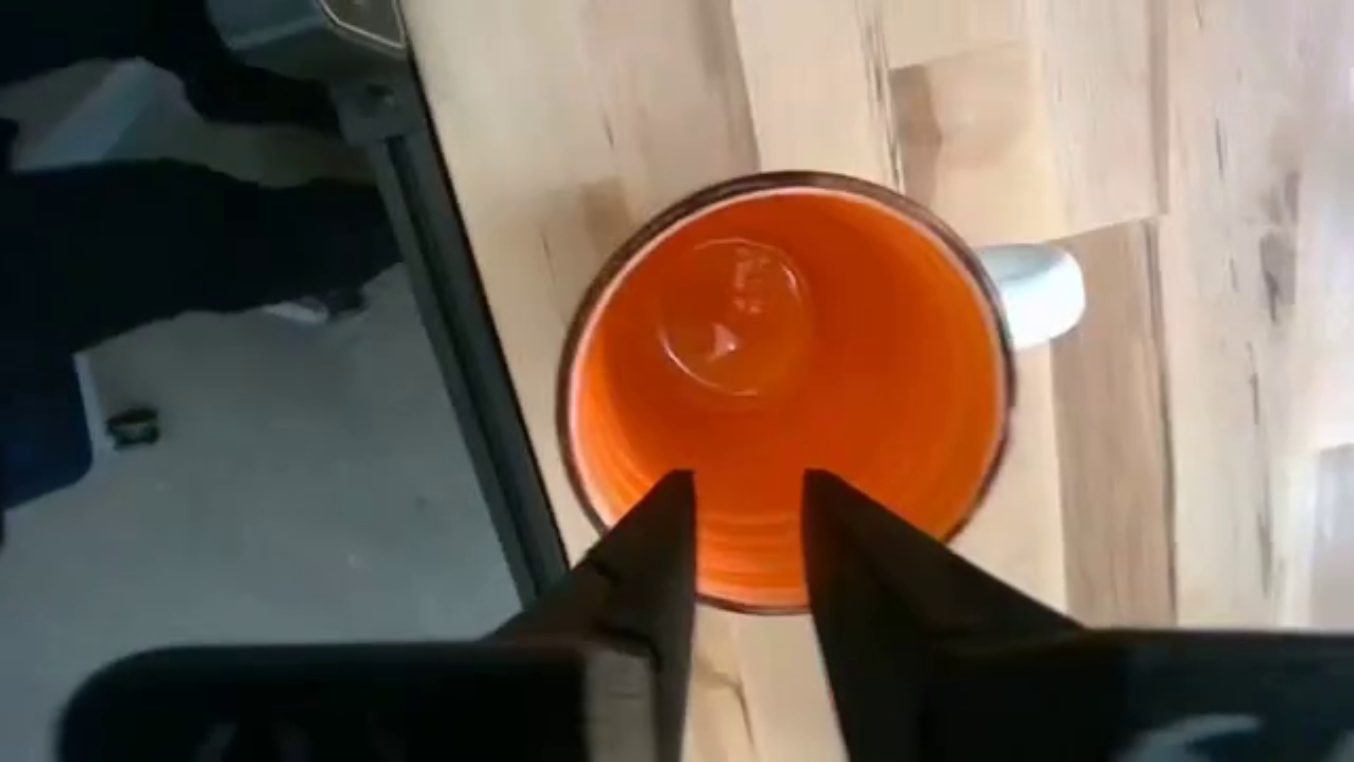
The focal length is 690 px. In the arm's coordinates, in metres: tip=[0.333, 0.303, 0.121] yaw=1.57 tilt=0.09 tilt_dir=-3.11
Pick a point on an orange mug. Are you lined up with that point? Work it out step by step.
Orange mug: pixel (788, 382)
Spot straight below the gripper: (723, 342)
Error right in the image ≈ 0.020 m
Error up in the image ≈ -0.012 m
Image right, in the arm's axes = (cos(yaw), sin(yaw)) = (cos(1.57), sin(1.57)) = (0.001, 1.000)
Image up, in the arm's axes = (-sin(yaw), cos(yaw)) = (-1.000, 0.001)
Move = error right × image right + error up × image up = 0.020 × (0.001, 1.000) + (-0.012) × (-1.000, 0.001) = (0.012, 0.020) m
Target = tip + move = (0.333, 0.303) + (0.012, 0.020) = (0.345, 0.323) m
Distance to move = √(0.012² + 0.020²) = 0.023 m
Lined up (within 0.02 m)? 0.023 ≥ 0.02, so no
